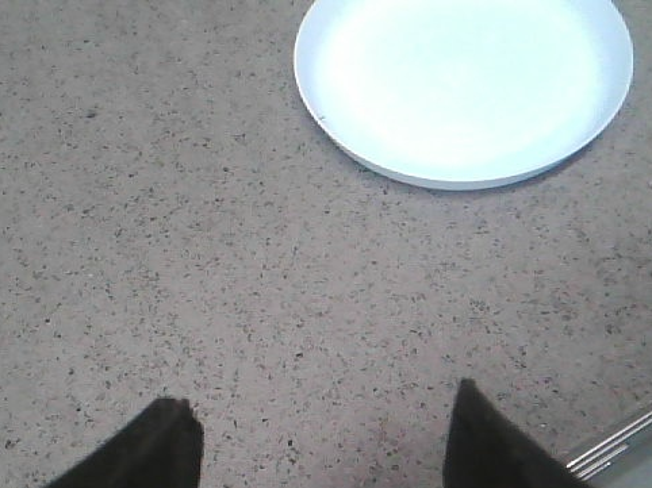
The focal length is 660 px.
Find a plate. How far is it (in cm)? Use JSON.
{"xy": [444, 93], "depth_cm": 37.5}
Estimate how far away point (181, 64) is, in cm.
40.8
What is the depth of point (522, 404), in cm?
29.1
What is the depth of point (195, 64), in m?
0.408
